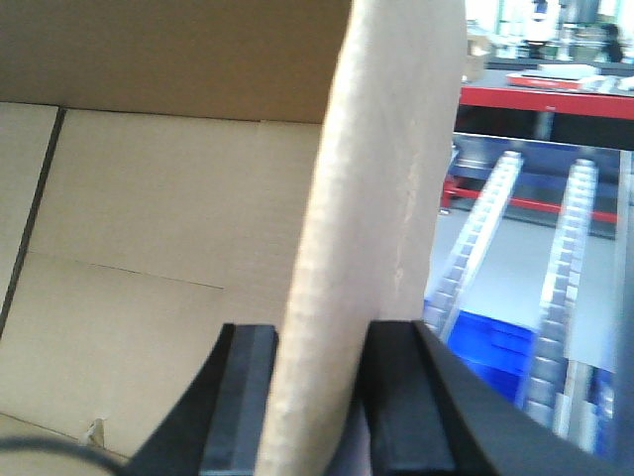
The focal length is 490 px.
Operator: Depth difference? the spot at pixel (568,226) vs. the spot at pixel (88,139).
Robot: 42.0 centimetres
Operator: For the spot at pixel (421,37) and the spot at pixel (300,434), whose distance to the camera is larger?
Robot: The spot at pixel (421,37)
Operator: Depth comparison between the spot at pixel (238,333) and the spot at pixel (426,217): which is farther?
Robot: The spot at pixel (426,217)
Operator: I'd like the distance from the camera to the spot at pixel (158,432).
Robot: 7.6 centimetres
